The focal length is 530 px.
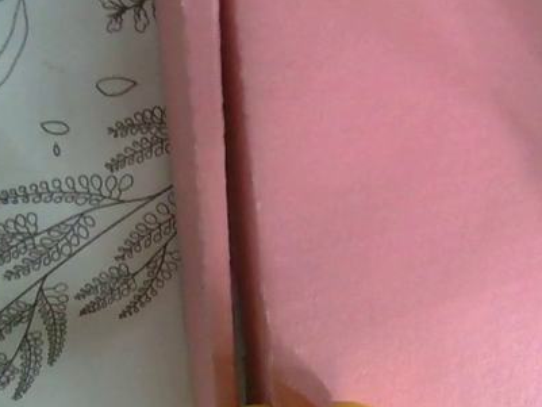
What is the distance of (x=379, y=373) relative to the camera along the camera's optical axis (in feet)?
0.332

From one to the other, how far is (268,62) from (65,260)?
0.177 ft

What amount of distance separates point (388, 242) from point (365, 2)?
0.043 metres

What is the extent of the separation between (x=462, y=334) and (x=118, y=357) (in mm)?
74

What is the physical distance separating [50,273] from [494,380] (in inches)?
3.83

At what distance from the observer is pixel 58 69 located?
0.095m

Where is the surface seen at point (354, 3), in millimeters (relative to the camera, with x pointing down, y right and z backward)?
(-34, 14, -90)

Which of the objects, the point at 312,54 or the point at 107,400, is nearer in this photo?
the point at 312,54

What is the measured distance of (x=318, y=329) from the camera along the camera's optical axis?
95 mm

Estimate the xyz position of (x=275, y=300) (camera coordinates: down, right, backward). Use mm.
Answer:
(17, 1, -91)

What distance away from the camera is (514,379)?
117 millimetres

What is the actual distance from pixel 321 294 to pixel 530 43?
0.216 feet

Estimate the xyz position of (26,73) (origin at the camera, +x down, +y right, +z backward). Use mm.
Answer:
(-22, -42, -93)

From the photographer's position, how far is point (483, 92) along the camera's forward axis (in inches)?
4.04

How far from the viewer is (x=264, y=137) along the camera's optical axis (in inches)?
3.46

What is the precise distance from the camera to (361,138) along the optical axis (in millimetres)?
94

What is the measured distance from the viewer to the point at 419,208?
101 millimetres

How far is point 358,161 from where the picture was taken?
0.310ft

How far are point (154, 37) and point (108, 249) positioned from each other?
0.042 m

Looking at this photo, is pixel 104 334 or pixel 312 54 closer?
pixel 312 54
